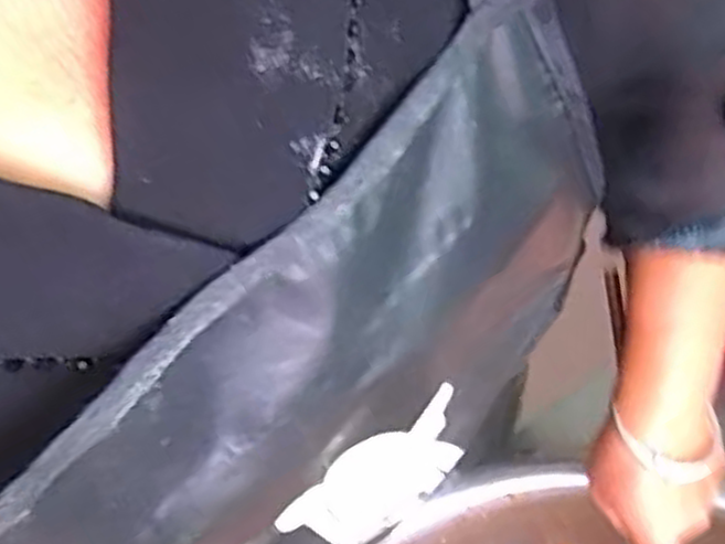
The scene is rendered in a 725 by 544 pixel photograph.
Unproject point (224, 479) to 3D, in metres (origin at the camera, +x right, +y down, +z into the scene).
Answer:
(-0.037, 0.059, 0.247)

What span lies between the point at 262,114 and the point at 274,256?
1.45 inches

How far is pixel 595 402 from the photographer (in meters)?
0.689

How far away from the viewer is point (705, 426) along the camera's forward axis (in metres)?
0.451

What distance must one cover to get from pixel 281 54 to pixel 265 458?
116 mm

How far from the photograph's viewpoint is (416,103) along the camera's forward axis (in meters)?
0.225

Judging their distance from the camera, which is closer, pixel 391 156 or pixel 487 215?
pixel 391 156

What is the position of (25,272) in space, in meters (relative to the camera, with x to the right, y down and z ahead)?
(-0.068, 0.000, 0.197)

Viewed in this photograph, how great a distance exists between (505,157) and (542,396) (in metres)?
0.496

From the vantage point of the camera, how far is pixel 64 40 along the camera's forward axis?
181 mm

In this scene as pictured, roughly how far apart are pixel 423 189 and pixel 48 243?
9.5cm

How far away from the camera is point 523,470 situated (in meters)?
0.547

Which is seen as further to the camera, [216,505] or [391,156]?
[216,505]

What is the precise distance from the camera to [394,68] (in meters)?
0.225

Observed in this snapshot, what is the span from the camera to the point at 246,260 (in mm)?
216

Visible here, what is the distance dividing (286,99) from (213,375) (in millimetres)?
75

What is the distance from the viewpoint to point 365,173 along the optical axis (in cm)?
22.0

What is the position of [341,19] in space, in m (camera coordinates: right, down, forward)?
(-0.003, -0.058, 0.201)

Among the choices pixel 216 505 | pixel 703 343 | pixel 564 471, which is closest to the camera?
pixel 216 505

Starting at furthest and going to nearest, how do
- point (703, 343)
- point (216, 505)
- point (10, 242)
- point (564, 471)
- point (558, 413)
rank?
1. point (558, 413)
2. point (564, 471)
3. point (703, 343)
4. point (216, 505)
5. point (10, 242)

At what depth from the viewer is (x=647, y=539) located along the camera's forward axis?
18.33 inches

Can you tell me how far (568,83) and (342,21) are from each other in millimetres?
96
